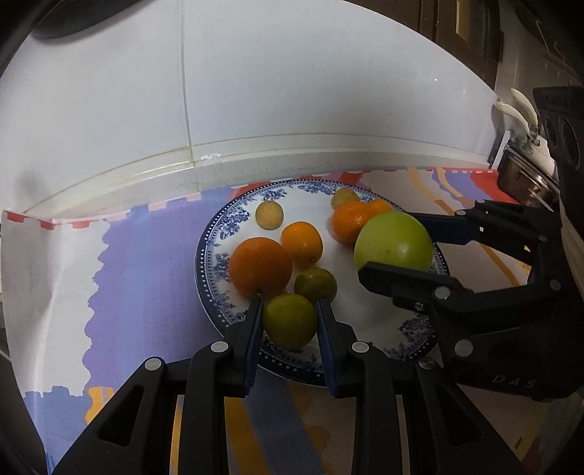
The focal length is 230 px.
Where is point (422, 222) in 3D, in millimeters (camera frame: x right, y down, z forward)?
(85, -17, 125)

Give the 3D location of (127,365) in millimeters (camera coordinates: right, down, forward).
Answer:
(-111, 80, 108)

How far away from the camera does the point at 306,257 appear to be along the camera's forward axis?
0.165m

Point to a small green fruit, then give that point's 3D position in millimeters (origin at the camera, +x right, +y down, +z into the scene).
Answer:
(289, 321), at (0, 34, 102)

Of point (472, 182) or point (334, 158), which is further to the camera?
point (472, 182)

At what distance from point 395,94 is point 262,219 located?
0.845 feet

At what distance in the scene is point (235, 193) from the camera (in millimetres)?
235

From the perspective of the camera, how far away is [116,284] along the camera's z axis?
15.2cm

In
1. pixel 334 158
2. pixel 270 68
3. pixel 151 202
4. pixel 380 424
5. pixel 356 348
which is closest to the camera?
pixel 380 424

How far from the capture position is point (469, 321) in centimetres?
6.2

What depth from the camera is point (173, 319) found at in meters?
0.138

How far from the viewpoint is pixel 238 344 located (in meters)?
0.080

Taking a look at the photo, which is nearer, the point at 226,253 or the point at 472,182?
the point at 226,253

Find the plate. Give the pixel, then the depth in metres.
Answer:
(207, 248), 0.172 metres

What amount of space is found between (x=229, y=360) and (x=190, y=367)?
0.015 m

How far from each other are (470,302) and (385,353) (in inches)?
2.86

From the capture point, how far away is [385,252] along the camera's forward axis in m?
0.112

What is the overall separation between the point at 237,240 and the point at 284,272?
2.53 inches

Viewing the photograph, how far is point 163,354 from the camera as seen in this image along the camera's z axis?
12.0cm
